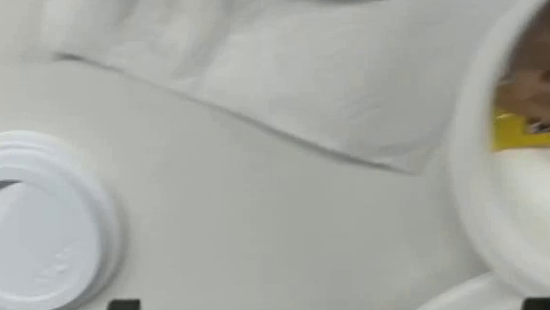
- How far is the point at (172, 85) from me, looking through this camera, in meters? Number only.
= 0.303
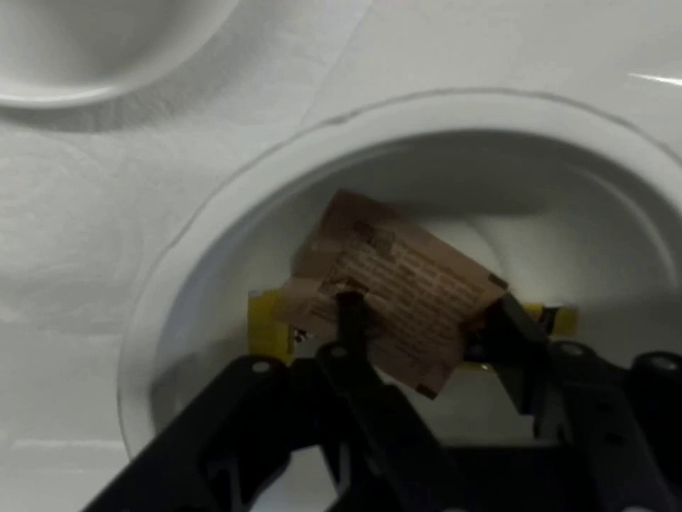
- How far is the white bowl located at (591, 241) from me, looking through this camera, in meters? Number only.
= 0.156
